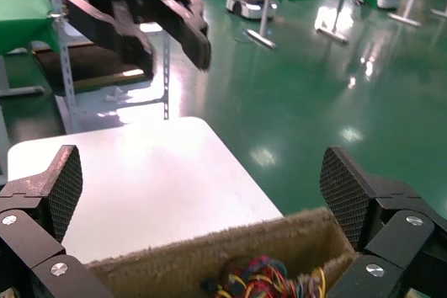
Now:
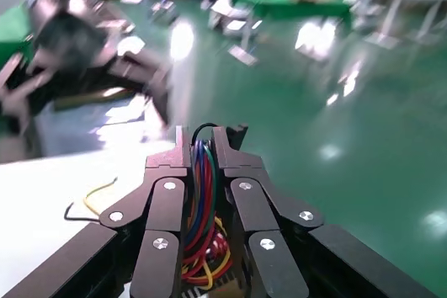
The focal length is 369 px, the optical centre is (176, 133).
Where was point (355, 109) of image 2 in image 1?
[375, 92]
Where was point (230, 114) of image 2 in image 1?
[248, 96]
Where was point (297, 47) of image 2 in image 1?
[316, 29]
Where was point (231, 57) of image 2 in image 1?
[248, 40]
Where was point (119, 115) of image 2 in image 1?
[141, 96]
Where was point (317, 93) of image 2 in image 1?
[337, 76]
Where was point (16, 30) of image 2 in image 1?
[38, 9]
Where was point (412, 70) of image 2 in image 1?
[436, 49]
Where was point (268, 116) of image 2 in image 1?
[288, 98]
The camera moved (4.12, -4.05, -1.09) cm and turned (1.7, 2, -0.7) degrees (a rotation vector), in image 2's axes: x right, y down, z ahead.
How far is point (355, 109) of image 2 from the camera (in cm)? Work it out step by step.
In image 1: (375, 92)
Lens distortion: small
Corrected for the turn = (375, 92) rotated by (-1.7, -2, 0.7) degrees = (359, 106)
Parallax in x = 359 - 355 = 4 px, too small to triangulate
Estimated depth ~ 271.9 cm
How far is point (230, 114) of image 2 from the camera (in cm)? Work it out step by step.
In image 1: (248, 96)
Lens distortion: small
Corrected for the turn = (248, 96) rotated by (-1.7, -2, 0.7) degrees = (235, 108)
Parallax in y = 108 - 114 = -6 px, too small to triangulate
Estimated depth ~ 260.8 cm
